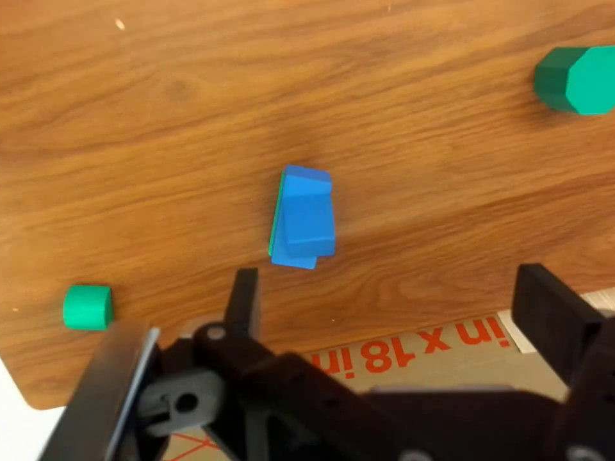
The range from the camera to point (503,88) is 0.306 m.
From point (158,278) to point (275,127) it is 0.145 m.
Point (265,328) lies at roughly 0.372 m from the camera.
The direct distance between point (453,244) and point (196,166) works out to 0.193 m.
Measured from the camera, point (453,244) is 0.345 m away.
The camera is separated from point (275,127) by 0.314 m.
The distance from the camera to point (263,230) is 0.341 m.
